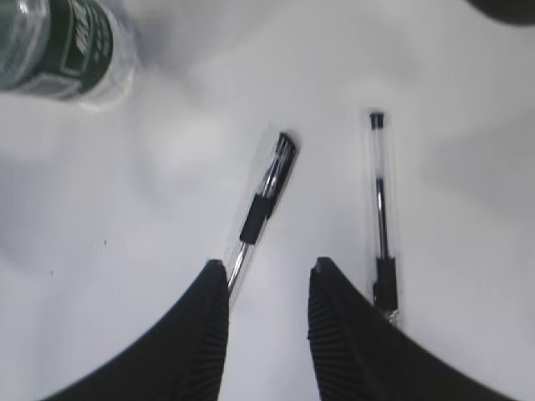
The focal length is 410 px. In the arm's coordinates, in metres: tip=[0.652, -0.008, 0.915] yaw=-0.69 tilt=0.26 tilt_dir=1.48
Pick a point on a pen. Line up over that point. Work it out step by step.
Pen: pixel (270, 188)
Where the gripper would land: (292, 186)
Offset right in the image ≈ -0.012 m
Offset up in the image ≈ 0.000 m
Image right, in the arm's axes = (cos(yaw), sin(yaw)) = (cos(-0.69), sin(-0.69)) = (0.771, -0.637)
Image up, in the arm's axes = (-sin(yaw), cos(yaw)) = (0.637, 0.771)
Move = offset right × image right + offset up × image up = -0.012 × (0.771, -0.637) + 0.000 × (0.637, 0.771) = (-0.009, 0.008) m
Target = tip + move = (0.652, -0.008) + (-0.009, 0.008) = (0.643, 0.000) m
Length of the move = √((-0.009)² + 0.008²) = 0.012 m
Lined up to begin with (within 0.02 m)? 0.012 < 0.02, so yes
